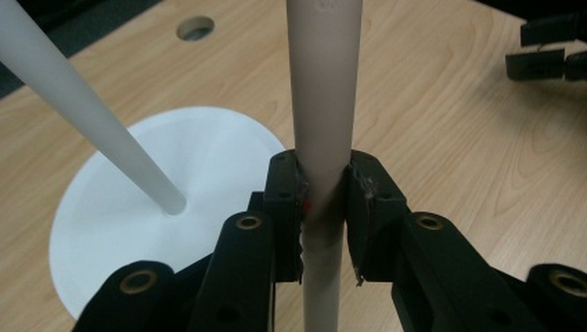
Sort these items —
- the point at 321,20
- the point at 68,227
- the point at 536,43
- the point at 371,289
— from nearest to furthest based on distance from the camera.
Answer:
the point at 321,20, the point at 371,289, the point at 68,227, the point at 536,43

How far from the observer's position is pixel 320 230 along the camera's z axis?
102 millimetres

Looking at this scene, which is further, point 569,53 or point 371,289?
point 569,53

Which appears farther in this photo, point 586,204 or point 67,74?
point 586,204

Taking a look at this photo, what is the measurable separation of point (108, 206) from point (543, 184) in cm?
37.1

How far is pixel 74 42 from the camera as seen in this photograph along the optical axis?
123.0 centimetres

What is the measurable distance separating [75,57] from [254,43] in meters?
0.23

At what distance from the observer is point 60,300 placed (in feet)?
0.77

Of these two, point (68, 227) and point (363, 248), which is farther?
point (68, 227)

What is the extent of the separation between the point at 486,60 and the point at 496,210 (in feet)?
0.58

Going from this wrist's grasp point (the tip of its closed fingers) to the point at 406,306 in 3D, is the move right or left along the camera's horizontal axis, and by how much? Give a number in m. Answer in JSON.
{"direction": "right", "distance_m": 0.018}

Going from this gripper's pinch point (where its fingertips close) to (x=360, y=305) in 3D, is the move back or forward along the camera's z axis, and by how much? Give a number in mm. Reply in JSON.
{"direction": "forward", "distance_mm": 104}

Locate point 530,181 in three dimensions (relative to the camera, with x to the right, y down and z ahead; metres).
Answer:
(0.201, 0.013, 0.253)

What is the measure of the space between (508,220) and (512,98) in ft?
0.43

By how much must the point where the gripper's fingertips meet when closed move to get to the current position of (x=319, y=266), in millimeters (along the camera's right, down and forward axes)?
(0, 32, 5)

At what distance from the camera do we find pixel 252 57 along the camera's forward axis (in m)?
0.35

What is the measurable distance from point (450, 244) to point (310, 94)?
0.05 meters

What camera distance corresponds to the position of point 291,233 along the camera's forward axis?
7.7cm

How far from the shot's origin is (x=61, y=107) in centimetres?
14.0

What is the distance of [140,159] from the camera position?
190mm

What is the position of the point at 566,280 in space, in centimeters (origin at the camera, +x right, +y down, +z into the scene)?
(5.4, 2.2, 5.9)

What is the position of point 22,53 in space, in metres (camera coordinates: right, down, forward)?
(-0.106, -0.044, 0.117)

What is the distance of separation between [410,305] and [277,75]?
297 millimetres

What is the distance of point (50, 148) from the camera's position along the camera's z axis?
11.93 inches

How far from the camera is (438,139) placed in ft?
0.92

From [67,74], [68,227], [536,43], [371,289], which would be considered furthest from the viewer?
[536,43]

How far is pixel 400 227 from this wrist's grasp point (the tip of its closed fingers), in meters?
0.04
